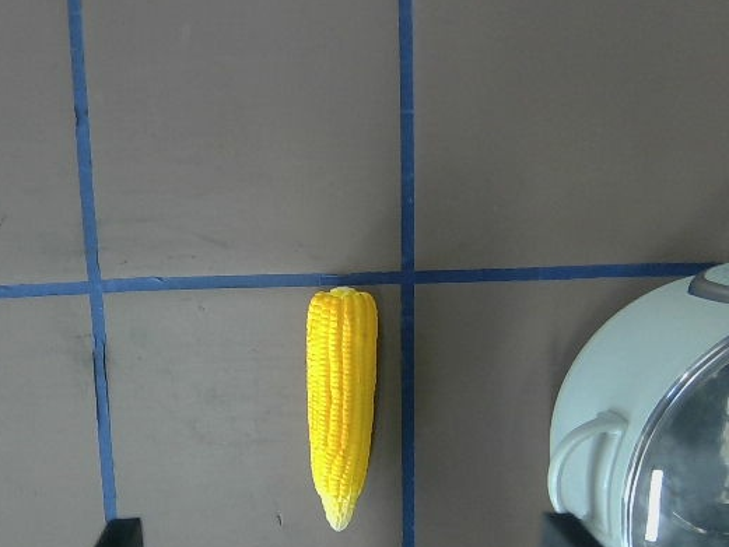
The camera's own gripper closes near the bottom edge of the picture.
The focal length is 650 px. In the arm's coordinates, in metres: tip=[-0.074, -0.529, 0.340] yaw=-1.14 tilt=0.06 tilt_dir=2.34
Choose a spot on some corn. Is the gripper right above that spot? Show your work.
Corn: pixel (342, 321)
Where the gripper would land: (327, 328)
Offset right in the picture ≈ 0.010 m
Offset up in the picture ≈ 0.004 m
Picture right, in the arm's axes = (cos(yaw), sin(yaw)) = (cos(-1.14), sin(-1.14)) = (0.418, -0.909)
Picture up, in the arm's axes = (-sin(yaw), cos(yaw)) = (0.909, 0.418)
Move = offset right · picture right + offset up · picture up = 0.010 · (0.418, -0.909) + 0.004 · (0.909, 0.418) = (0.008, -0.007) m
Target = tip + move = (-0.074, -0.529) + (0.008, -0.007) = (-0.066, -0.536) m
Distance to move = √(0.008² + (-0.007)²) = 0.011 m
Lined up (within 0.02 m)? 0.011 < 0.02, so yes
